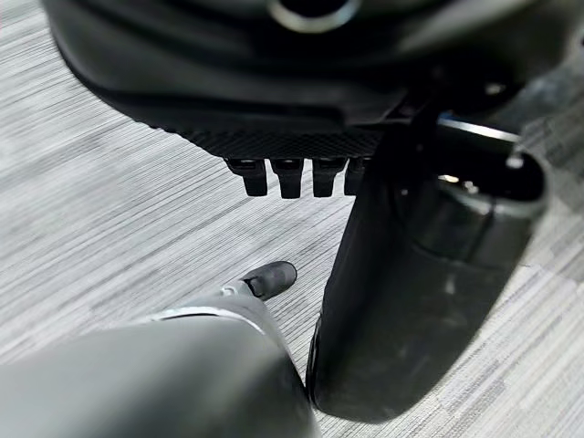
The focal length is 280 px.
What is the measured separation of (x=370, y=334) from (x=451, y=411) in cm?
72.8

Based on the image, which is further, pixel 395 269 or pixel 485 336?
pixel 485 336

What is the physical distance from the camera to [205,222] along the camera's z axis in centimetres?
60.4

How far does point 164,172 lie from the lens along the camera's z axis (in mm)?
612

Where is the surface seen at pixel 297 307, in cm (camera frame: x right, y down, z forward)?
(-1.7, 16.9, 59.1)

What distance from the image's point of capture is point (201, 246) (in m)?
0.59

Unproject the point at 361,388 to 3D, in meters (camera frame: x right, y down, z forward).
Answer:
(0.015, 0.043, 0.075)

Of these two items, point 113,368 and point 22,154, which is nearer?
point 113,368

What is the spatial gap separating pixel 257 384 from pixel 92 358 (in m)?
0.10

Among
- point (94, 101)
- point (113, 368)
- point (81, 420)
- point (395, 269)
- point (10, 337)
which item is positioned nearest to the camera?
point (395, 269)

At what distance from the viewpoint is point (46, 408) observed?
116mm

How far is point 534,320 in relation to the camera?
687mm

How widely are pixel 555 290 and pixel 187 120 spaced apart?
95.1 centimetres

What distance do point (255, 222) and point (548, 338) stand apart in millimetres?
771

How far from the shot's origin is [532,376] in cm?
65.6

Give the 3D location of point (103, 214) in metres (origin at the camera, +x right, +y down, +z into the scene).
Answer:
(-0.420, -0.029, 0.578)

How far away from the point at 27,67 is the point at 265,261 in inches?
27.35

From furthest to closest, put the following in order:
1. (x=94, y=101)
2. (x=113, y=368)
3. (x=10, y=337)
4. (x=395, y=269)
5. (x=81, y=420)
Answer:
(x=94, y=101) → (x=10, y=337) → (x=113, y=368) → (x=81, y=420) → (x=395, y=269)

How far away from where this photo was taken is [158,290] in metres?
0.56

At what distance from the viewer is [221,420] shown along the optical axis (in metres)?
0.11

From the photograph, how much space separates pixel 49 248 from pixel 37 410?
589 millimetres

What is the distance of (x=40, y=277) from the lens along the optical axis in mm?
539

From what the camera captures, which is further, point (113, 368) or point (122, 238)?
point (122, 238)
